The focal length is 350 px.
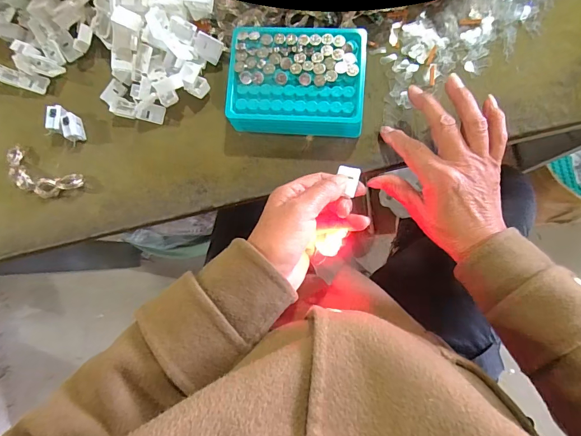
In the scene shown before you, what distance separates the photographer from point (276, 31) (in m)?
0.338

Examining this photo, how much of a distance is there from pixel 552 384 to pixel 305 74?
1.102ft

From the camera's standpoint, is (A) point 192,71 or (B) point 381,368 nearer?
(B) point 381,368

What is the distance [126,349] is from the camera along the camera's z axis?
0.253 m

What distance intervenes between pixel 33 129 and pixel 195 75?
7.46 inches

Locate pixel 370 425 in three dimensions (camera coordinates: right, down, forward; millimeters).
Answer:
(41, 105, 175)

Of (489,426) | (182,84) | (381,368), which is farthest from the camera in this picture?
(182,84)

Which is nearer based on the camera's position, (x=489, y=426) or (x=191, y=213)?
(x=489, y=426)

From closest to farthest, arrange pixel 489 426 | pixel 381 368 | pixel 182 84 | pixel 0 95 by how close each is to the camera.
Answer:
pixel 489 426 → pixel 381 368 → pixel 182 84 → pixel 0 95

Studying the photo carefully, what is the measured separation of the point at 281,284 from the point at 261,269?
0.070 feet

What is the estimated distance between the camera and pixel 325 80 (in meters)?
0.330

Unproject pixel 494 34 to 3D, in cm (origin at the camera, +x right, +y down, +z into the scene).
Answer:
(20.7, -18.6, 34.7)

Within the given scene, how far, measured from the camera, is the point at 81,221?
0.376m

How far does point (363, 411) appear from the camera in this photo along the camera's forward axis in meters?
0.181

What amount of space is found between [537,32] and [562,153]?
0.326 meters

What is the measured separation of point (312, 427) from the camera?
0.173 metres

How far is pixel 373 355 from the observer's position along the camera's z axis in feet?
0.653

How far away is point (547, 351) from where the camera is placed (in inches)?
10.28

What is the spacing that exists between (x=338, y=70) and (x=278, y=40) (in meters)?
0.066

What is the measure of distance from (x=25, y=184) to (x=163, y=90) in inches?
6.93

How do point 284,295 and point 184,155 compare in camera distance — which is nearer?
point 284,295

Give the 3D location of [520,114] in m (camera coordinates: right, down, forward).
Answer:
(0.228, -0.103, 0.339)

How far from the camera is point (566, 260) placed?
0.967 m
